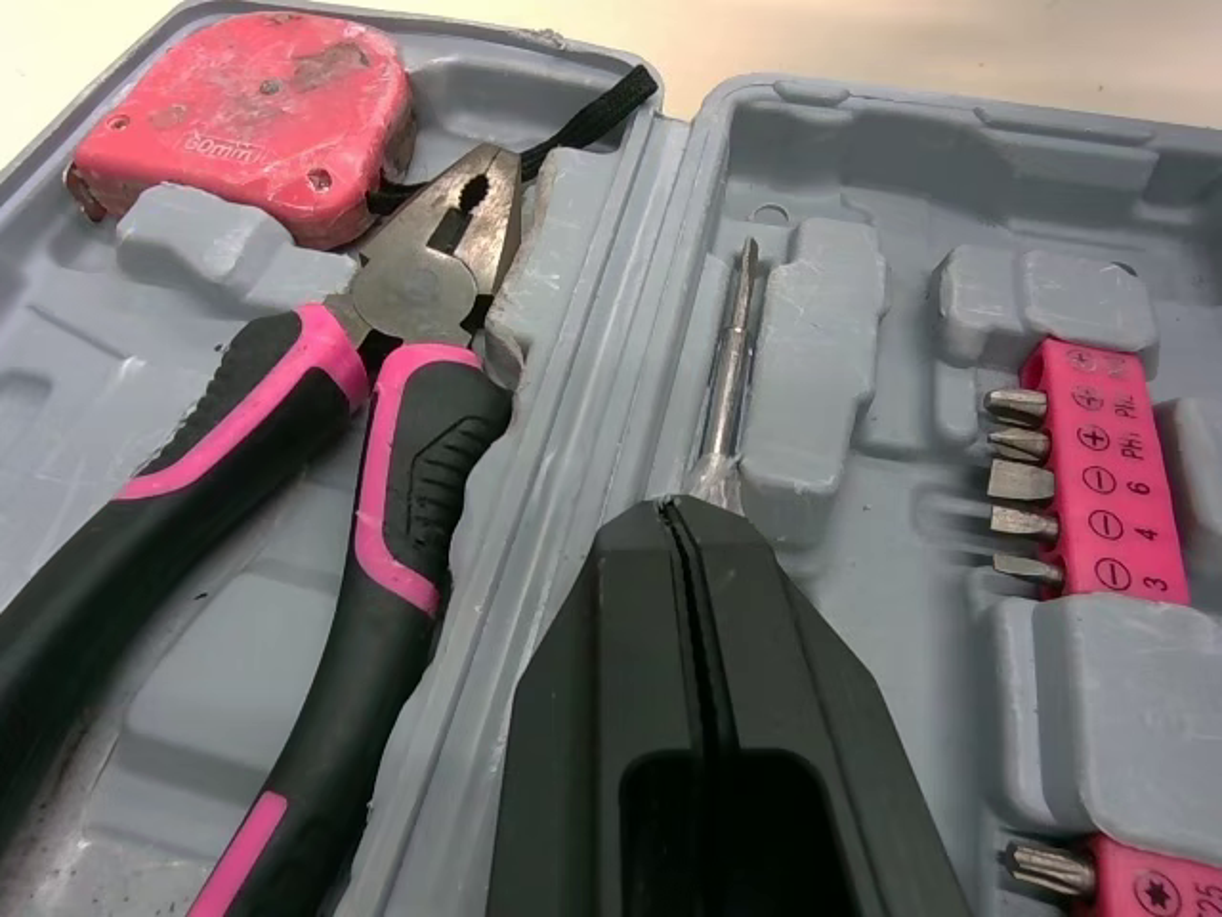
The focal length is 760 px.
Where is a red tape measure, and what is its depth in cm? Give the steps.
Position in the image: (249, 113)
Edge pixels: (116, 105), (407, 143)
Apparent size = sqrt((407 - 116)^2 + (143 - 105)^2) = 293 px
Actual size: about 6.0 cm
Distance from the camera = focal length * actual size / apparent size = 760 * 6.0 / 293 = 15.6 cm
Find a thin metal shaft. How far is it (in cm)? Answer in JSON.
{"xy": [726, 383], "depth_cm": 12.3}
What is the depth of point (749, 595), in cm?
7.2
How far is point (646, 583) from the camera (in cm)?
7.6
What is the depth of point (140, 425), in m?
0.123
